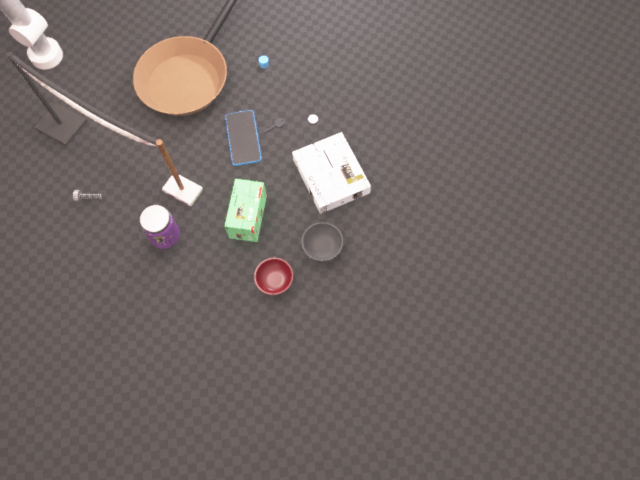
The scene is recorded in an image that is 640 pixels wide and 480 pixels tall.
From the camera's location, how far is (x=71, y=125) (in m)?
1.608

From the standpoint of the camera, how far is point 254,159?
1567 millimetres

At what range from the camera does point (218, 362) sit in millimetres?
1387

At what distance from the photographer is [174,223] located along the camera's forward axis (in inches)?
57.05

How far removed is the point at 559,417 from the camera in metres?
1.327

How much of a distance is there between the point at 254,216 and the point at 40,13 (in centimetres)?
91.6

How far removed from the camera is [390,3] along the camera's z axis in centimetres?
175.2

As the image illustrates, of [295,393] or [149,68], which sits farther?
[149,68]

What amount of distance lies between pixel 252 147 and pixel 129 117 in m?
0.337

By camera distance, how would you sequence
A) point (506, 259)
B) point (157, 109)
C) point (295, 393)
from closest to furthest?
point (295, 393) → point (506, 259) → point (157, 109)

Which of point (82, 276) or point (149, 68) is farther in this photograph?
point (149, 68)

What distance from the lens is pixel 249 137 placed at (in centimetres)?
159.1

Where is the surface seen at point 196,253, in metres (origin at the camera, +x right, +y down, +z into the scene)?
(-0.289, 0.032, 1.485)

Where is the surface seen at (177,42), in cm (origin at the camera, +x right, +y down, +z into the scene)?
(-37.6, -52.2, 167.5)

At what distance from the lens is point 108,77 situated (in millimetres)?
1680

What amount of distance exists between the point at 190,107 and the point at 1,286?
626 millimetres

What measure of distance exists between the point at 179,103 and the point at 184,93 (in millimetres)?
32
